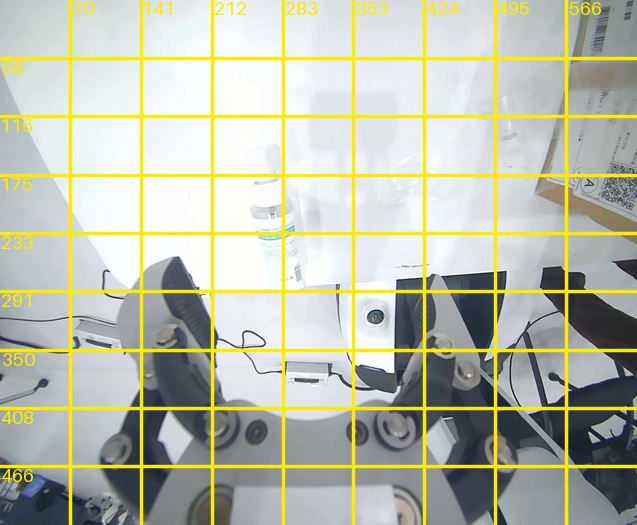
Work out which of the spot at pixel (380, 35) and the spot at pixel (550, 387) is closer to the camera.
spot at pixel (380, 35)

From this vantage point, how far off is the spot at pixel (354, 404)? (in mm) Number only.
1520

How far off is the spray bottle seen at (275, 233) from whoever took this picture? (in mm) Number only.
211

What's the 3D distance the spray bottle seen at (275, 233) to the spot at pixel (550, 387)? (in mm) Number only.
2234

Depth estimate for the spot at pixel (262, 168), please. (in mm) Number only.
191

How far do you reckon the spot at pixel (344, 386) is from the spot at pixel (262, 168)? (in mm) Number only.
1497

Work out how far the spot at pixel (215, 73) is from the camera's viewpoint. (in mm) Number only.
175

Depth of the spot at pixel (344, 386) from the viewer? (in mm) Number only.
1421

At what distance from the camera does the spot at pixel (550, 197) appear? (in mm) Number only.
207

